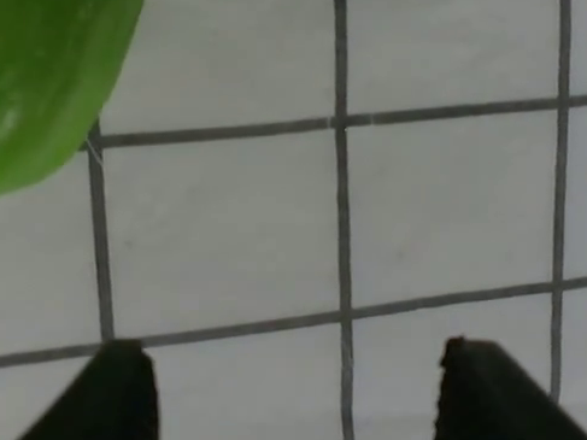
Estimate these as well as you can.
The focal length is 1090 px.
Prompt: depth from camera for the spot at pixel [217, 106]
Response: 0.201m

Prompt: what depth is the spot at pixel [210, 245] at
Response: 0.208m

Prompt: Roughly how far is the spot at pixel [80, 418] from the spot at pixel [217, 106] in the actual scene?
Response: 0.112m

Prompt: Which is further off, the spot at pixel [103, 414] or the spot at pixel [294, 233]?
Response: The spot at pixel [294, 233]

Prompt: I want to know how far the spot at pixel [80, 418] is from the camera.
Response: 0.096m

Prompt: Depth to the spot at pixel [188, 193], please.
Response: 0.204m

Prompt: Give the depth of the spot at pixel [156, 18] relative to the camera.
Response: 0.194m

